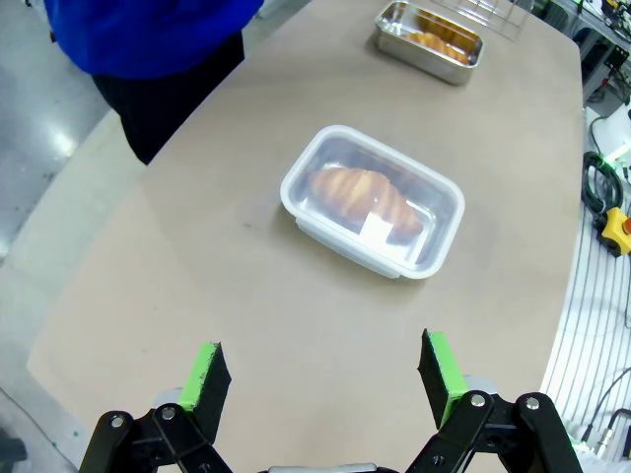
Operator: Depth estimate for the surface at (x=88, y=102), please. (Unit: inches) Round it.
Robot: 63 in.
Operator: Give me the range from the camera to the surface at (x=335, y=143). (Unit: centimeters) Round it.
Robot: 42 cm.
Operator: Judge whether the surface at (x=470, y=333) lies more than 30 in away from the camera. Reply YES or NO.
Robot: NO.
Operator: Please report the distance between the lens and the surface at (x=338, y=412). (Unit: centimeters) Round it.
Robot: 35 cm.
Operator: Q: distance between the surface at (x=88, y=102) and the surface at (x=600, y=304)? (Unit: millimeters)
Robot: 2314 mm.
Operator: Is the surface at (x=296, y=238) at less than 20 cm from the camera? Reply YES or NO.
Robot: NO.
